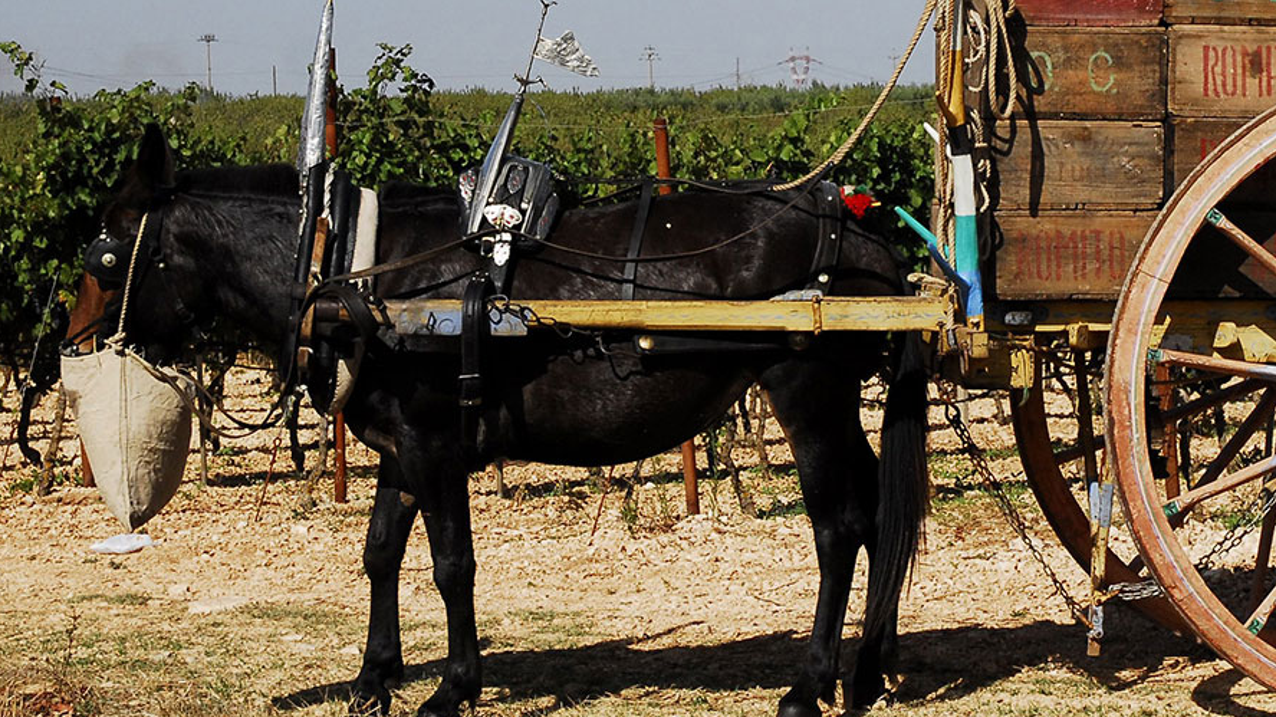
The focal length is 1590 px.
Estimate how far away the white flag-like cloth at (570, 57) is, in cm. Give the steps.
Endpoints: (534, 49), (599, 73)
Actual size ≈ 25.1 cm
Size in the image = sqrt((599 - 534)^2 + (73 - 49)^2) = 69 px
Depth = focal length * actual size / size in the image = 1590 * 25.1 / 69 = 578.4 cm
